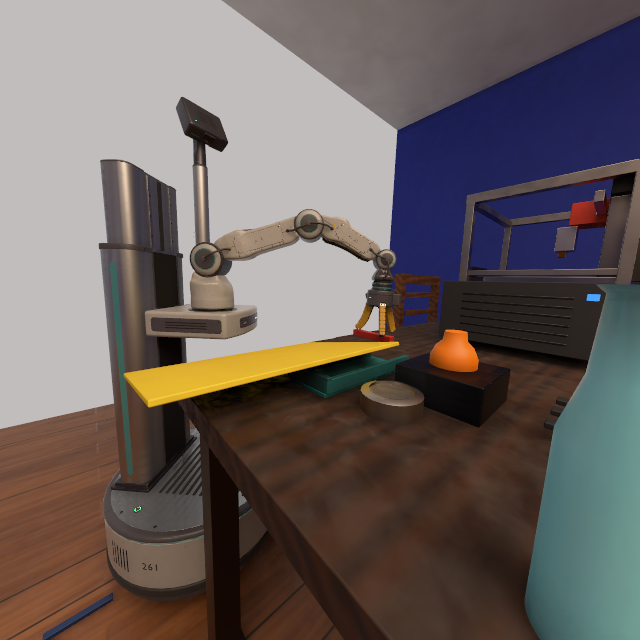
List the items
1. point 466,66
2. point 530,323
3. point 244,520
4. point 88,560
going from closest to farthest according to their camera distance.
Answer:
point 530,323 → point 244,520 → point 88,560 → point 466,66

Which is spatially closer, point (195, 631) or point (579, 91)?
point (195, 631)

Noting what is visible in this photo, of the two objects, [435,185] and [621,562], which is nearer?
[621,562]

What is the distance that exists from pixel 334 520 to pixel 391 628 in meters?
0.069

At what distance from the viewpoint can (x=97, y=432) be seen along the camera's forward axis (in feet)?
5.057

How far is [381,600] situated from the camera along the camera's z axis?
15.1 centimetres

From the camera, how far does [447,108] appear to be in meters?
3.019

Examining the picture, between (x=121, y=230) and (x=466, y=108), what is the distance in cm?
371.5

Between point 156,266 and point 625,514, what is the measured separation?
100.8 cm

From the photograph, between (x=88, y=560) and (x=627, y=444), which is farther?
(x=88, y=560)

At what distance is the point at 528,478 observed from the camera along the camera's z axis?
25.2cm

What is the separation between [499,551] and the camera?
0.595 feet

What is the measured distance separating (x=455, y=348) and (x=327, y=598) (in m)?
0.331

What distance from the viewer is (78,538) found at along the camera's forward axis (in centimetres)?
91.7

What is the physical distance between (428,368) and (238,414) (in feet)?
0.956

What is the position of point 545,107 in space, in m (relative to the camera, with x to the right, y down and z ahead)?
(2.089, -1.968, 2.392)

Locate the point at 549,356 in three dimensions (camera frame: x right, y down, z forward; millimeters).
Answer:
(632, 100, 711)

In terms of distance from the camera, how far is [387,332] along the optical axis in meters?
0.997

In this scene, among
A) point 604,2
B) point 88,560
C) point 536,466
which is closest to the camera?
point 536,466

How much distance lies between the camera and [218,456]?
319mm

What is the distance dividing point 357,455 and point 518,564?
141 mm

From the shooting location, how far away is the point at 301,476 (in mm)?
246

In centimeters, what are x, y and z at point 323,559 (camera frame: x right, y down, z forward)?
(0.2, 16.1, 17.3)
